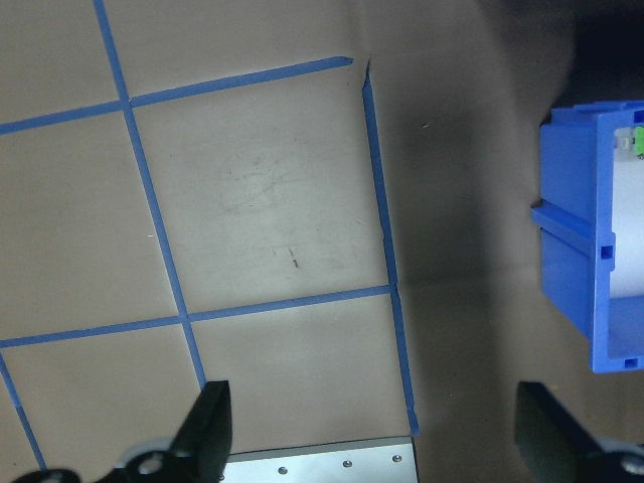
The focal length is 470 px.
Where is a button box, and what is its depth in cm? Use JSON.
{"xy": [594, 253], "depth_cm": 34.7}
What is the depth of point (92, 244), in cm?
51.7
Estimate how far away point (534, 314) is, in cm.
50.8
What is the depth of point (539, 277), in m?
0.496
